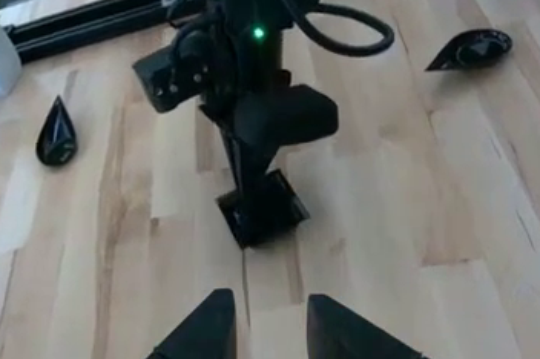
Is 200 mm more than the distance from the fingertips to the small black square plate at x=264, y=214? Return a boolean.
false
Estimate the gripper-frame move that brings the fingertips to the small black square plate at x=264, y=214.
17 mm to the right / 74 mm down / 291 mm forward
